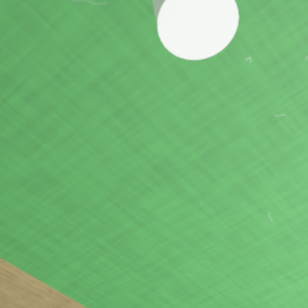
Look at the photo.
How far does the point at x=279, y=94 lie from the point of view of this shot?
About 256 mm.
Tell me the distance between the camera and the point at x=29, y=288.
About 1602 mm.
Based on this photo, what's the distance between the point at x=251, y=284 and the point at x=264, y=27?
About 222 mm.
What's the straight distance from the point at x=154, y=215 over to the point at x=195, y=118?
About 83 mm.
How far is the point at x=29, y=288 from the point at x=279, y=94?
About 1531 mm.
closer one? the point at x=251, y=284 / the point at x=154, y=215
The point at x=154, y=215.
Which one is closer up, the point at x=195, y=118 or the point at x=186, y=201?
The point at x=195, y=118.
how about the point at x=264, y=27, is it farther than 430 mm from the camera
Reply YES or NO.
NO.
